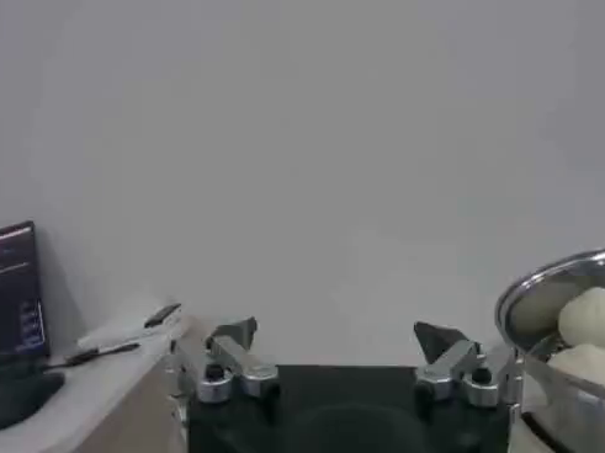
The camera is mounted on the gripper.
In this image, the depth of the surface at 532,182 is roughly 62.0 centimeters.
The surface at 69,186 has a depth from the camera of 76.7 centimeters.
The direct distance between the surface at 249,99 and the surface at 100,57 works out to 27.8 centimeters.
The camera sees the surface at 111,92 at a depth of 72.9 centimeters.
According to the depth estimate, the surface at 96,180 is 75.6 centimeters from the camera.
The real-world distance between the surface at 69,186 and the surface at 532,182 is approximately 80.4 centimeters.
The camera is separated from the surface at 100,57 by 72.3 centimeters.
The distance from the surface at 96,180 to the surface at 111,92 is 15.8 centimeters.
